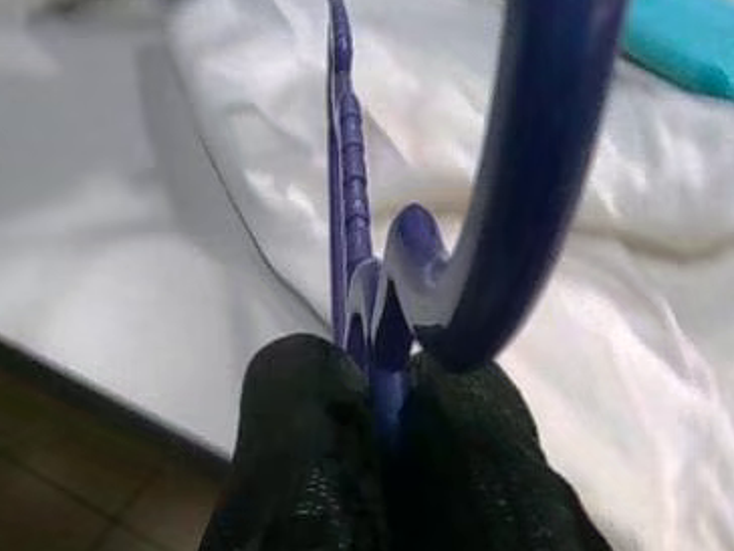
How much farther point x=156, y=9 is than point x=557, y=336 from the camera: thirteen centimetres.
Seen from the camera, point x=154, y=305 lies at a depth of twenty-four centimetres.
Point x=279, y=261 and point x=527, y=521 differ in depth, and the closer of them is point x=527, y=521.
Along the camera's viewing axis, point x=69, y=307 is twenty-four centimetres out.
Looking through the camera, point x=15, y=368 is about twenty-two centimetres away.
